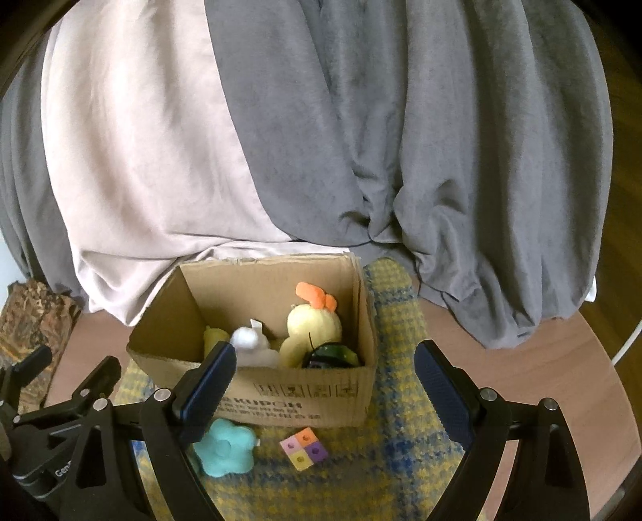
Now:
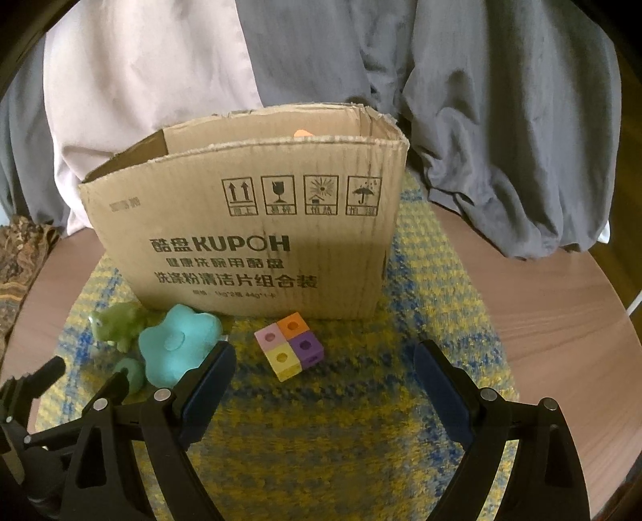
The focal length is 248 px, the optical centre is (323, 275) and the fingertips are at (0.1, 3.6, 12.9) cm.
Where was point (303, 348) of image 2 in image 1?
[314, 453]
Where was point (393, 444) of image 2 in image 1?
[374, 509]
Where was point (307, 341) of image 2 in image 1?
[316, 448]
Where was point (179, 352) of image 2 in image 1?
[228, 456]
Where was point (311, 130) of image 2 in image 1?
[311, 281]
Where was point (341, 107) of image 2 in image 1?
[334, 257]
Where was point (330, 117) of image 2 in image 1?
[326, 267]
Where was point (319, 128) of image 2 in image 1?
[318, 278]
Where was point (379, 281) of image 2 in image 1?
[365, 405]
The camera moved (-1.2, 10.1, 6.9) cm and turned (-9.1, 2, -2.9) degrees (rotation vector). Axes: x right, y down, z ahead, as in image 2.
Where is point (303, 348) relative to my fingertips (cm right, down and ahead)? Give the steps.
Match in image 1: (314, 453)
Lens distortion: too large to triangulate
Depth by eye ≈ 17.1 cm
Right of the camera ≈ -1.5 cm
Down from the camera ≈ 5.3 cm
From the fingertips = (right, down, depth) - fingertips = (-1.5, 5.3, 17.1) - (0.1, 3.6, 12.9) = (-1.6, 1.7, 4.2) cm
Between the fingers? no
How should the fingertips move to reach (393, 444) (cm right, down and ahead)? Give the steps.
Match in image 1: (374, 509)
Lens distortion: too large to triangulate
Depth by eye ≈ 13.5 cm
Right of the camera ≈ 4.8 cm
Down from the camera ≈ 11.6 cm
From the fingertips = (right, down, depth) - fingertips = (4.8, 11.6, 13.5) - (0.1, 3.6, 12.9) = (4.7, 8.0, 0.6) cm
Between the fingers? no
